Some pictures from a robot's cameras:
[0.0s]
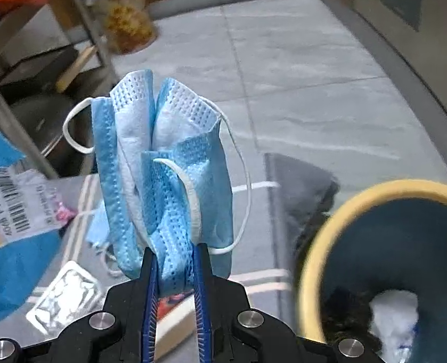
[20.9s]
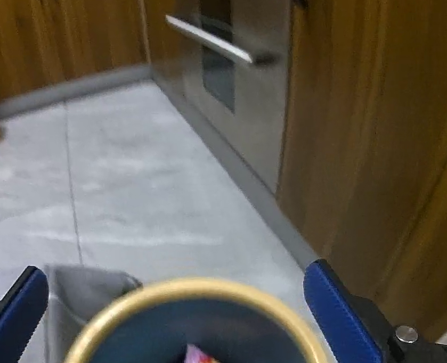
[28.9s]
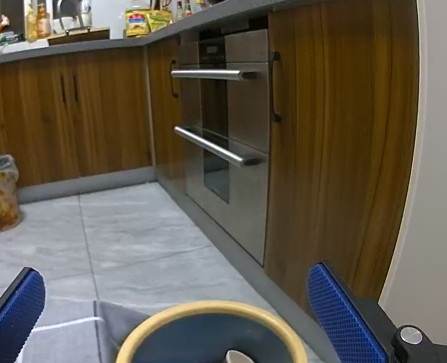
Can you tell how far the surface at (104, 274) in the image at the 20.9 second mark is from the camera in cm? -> 45.9cm
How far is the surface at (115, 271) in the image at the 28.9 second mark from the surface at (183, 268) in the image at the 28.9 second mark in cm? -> 22.5cm
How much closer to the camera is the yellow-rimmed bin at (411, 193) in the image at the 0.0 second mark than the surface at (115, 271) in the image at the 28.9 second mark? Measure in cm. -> 68.5cm
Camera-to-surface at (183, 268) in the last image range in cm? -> 105.1cm
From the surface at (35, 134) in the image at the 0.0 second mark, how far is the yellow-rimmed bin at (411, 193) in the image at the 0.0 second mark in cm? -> 64.7cm
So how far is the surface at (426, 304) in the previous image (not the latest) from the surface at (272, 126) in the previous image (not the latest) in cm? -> 42.0cm
